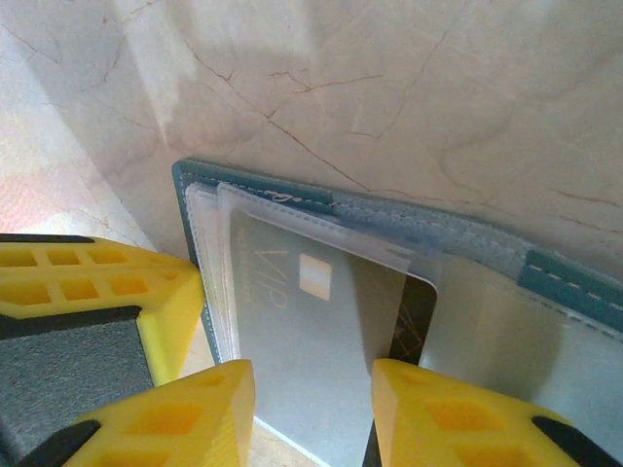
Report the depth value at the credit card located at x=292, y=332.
About 11.1 cm.

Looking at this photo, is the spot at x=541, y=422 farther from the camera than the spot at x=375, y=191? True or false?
False.

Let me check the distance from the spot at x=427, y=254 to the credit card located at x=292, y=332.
About 5.0 cm.

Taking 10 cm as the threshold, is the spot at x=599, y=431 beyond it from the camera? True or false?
False.

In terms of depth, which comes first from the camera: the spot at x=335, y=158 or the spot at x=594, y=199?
The spot at x=594, y=199.

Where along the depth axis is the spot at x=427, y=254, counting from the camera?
About 7.9 cm.

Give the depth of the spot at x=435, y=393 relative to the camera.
About 7.1 cm.

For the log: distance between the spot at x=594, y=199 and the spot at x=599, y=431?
About 4.6 cm.

